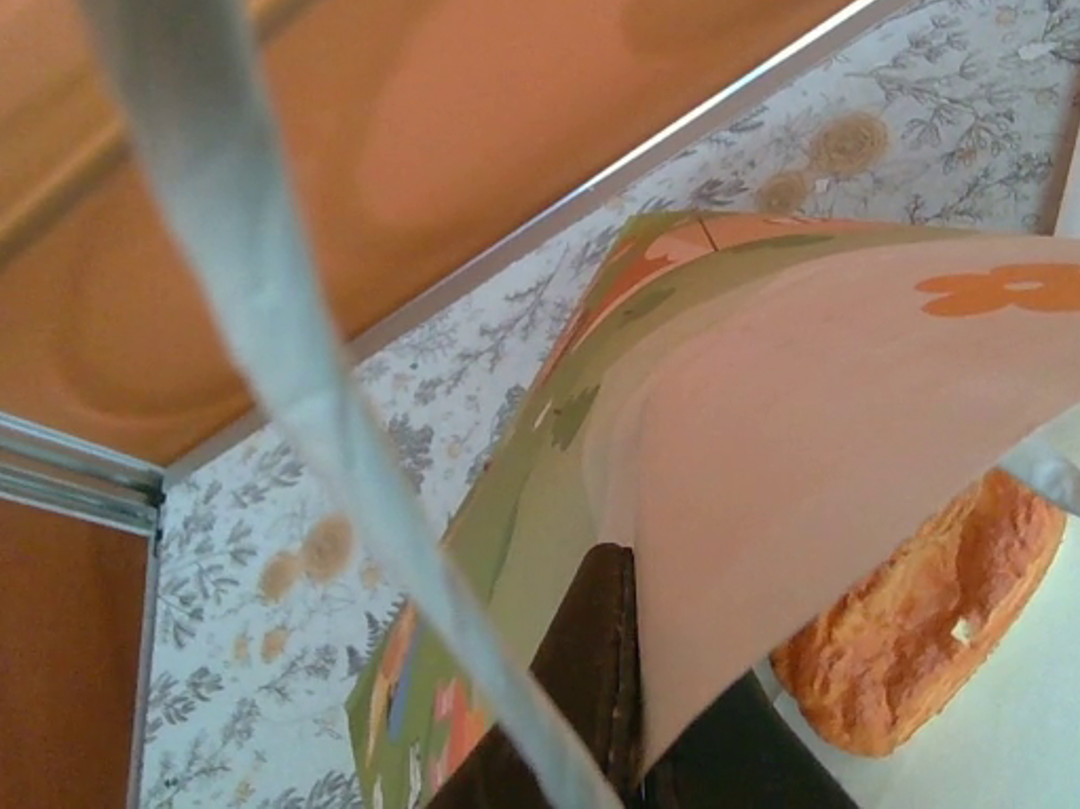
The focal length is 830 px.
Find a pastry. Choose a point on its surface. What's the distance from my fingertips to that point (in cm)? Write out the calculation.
Where the fingertips would meet: pixel (635, 584), depth ≈ 9.6 cm
Pastry: pixel (876, 666), depth ≈ 24.8 cm
Ahead = object depth - fingertip depth = 24.8 - 9.6 = 15.2 cm
Right of the fingertips ≈ 7.6 cm
Down from the fingertips ≈ 7.8 cm
Distance = sqrt(ahead^2 + right^2 + down^2) = sqrt(15.2^2 + 7.6^2 + 7.8^2) = 18.7 cm
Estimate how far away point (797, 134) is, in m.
0.430
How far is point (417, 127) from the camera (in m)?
0.467
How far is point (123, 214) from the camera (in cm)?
45.5
